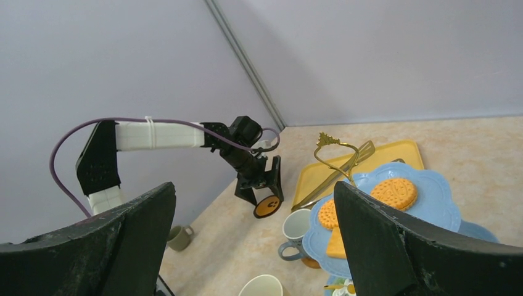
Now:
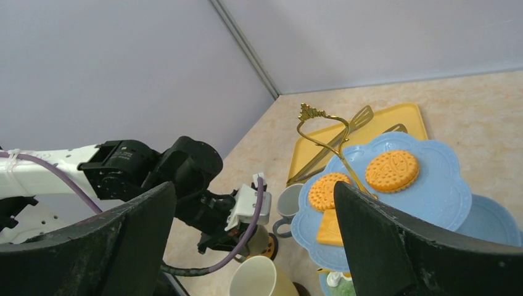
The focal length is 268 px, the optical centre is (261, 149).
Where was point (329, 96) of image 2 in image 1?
[333, 130]
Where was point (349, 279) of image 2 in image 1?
[352, 293]
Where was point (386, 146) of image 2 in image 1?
[388, 174]
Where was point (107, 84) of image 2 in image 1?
[127, 106]
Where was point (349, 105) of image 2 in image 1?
[352, 139]
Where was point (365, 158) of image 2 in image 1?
[369, 184]
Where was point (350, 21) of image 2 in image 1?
[355, 64]
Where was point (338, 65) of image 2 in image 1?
[342, 102]
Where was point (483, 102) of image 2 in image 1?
[475, 143]
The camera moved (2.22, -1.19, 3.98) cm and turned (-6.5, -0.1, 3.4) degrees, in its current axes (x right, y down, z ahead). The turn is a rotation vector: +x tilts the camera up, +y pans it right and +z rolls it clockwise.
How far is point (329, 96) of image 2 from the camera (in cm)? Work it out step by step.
Match in image 1: (333, 130)
Lens distortion: small
Corrected for the turn = (333, 130) rotated by (6.5, 0.1, -3.4) degrees = (332, 95)
Parallax in x = 332 − 329 = 3 px, too small to triangulate
Depth ≈ 85.0 cm
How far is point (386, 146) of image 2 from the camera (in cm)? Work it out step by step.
Match in image 1: (388, 174)
Lens distortion: small
Corrected for the turn = (388, 174) rotated by (6.5, 0.1, -3.4) degrees = (389, 136)
Parallax in y = 136 − 146 = -10 px
Pixels from centre = 136 − 149 = -13 px
Depth = (focal length × move down − pixels from centre × move ahead) ÷ parallax = (268 × (-1.19) − (-13) × 3.98) ÷ (-10) = (-318.92 − (-51.74)) ÷ (-10) = -267.18 ÷ (-10) = 26.7 cm
